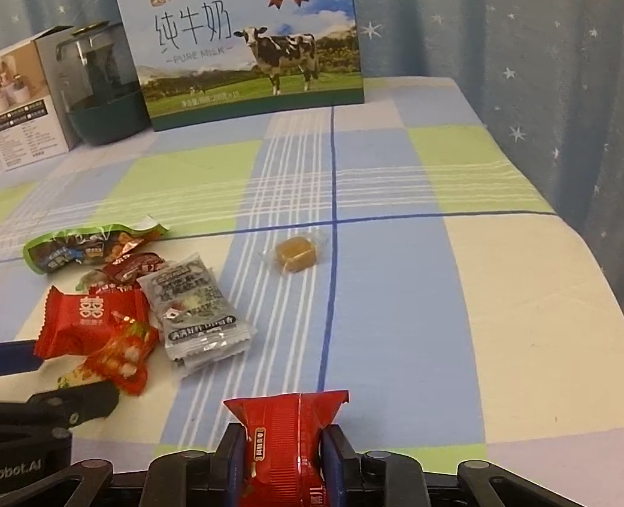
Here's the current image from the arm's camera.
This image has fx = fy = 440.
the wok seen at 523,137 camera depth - can't see any wok
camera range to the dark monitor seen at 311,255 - dark monitor not found
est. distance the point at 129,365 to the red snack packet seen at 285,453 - 12.4 centimeters
